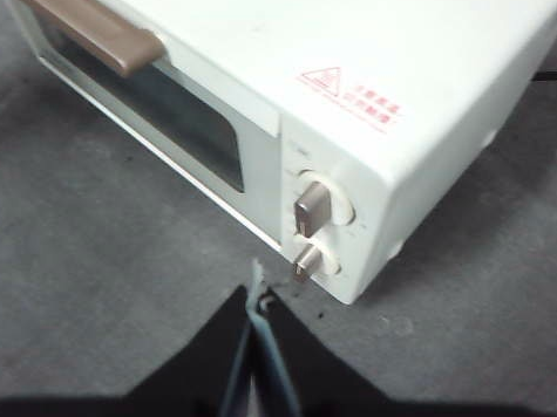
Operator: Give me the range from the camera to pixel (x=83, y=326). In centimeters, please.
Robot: 39.8 centimeters
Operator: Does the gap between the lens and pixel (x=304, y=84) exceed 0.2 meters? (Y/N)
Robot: Y
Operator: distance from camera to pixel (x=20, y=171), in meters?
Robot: 0.460 meters
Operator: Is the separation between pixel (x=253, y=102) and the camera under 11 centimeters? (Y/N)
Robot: N
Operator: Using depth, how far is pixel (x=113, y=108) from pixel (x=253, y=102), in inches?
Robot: 9.2 inches
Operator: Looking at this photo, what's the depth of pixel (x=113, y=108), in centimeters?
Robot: 44.9 centimeters
